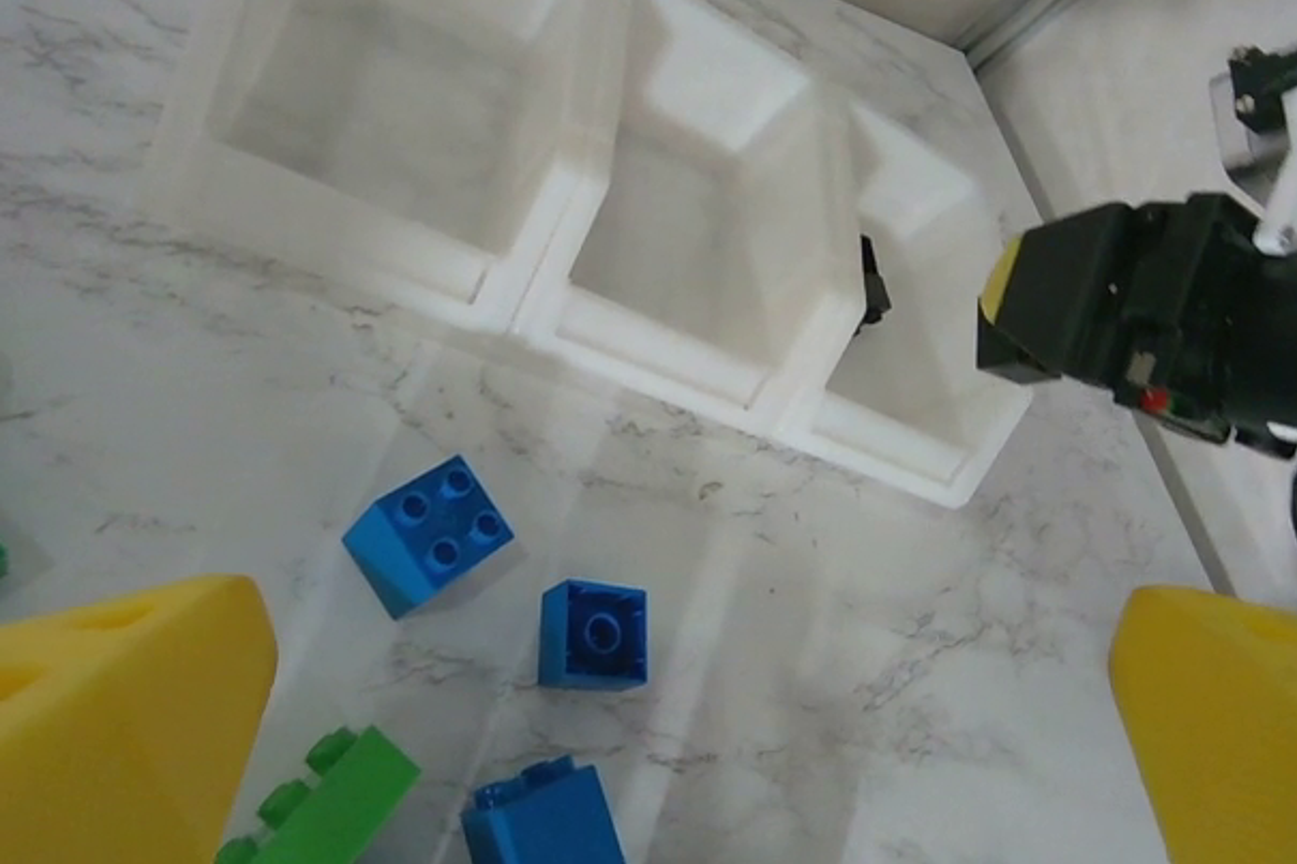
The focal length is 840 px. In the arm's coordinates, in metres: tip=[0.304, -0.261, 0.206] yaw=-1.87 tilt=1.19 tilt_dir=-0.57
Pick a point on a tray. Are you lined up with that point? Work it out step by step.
Tray: at (537, 281)
Where the gripper would land if lowered straight down: (320, 777)
Error right in the picture ≈ 0.030 m
Error up in the picture ≈ 0.162 m
Picture right, in the arm's axes = (cos(yaw), sin(yaw)) = (cos(-1.87), sin(-1.87)) = (-0.295, -0.956)
Picture up, in the arm's axes = (-sin(yaw), cos(yaw)) = (0.956, -0.295)
Move = error right × picture right + error up × picture up = 0.030 × (-0.295, -0.956) + 0.162 × (0.956, -0.295) = (0.146, -0.076) m
Goal = tip + move = (0.304, -0.261) + (0.146, -0.076) = (0.450, -0.337) m
Length of the move = √(0.146² + (-0.076)²) = 0.165 m
Lined up (within 0.02 m)? 0.165 ≥ 0.02, so no
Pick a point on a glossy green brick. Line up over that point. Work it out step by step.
Glossy green brick: at (322, 807)
Where the gripper would land if lowered straight down: (320, 777)
Error right in the picture ≈ 0.002 m
Error up in the picture ≈ -0.007 m
Picture right, in the arm's axes = (cos(yaw), sin(yaw)) = (cos(-1.87), sin(-1.87)) = (-0.295, -0.956)
Picture up, in the arm's axes = (-sin(yaw), cos(yaw)) = (0.956, -0.295)
Move = error right × picture right + error up × picture up = 0.002 × (-0.295, -0.956) + (-0.007) × (0.956, -0.295) = (-0.007, 0.000) m
Goal = tip + move = (0.304, -0.261) + (-0.007, 0.000) = (0.297, -0.261) m
Length of the move = √((-0.007)² + 0.000²) = 0.007 m
Lined up to begin with (within 0.02 m)? 0.007 < 0.02, so yes
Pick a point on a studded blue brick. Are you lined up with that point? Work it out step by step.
Studded blue brick: at (429, 532)
Where the gripper would land if lowered straight down: (320, 777)
Error right in the picture ≈ 0.013 m
Error up in the picture ≈ 0.066 m
Picture right, in the arm's axes = (cos(yaw), sin(yaw)) = (cos(-1.87), sin(-1.87)) = (-0.295, -0.956)
Picture up, in the arm's axes = (-sin(yaw), cos(yaw)) = (0.956, -0.295)
Move = error right × picture right + error up × picture up = 0.013 × (-0.295, -0.956) + 0.066 × (0.956, -0.295) = (0.059, -0.032) m
Goal = tip + move = (0.304, -0.261) + (0.059, -0.032) = (0.363, -0.293) m
Length of the move = √(0.059² + (-0.032)²) = 0.067 m
Lined up (within 0.02 m)? 0.067 ≥ 0.02, so no
